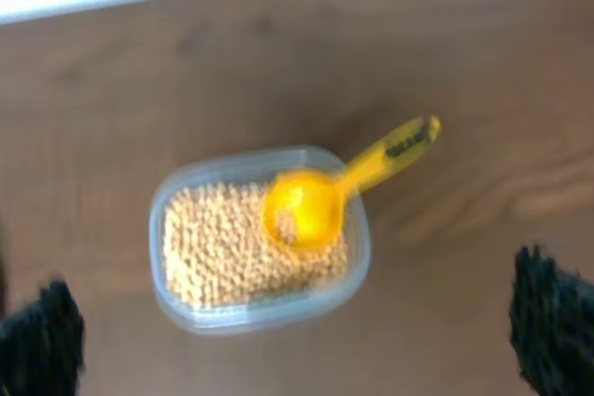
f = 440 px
[request] How far should I advance the hand so its fingertips are level with the container near [244, 169]?
A. 4 in
B. 10 in
[reply] B.
[request] left shift needed to align gripper with the container near [244, 169]?
A. Yes
B. No
[reply] A.
[request] The distance from the gripper fingertips to the yellow scoop is what?
A. 5 in
B. 10 in
C. 7 in
D. 14 in
[reply] B.
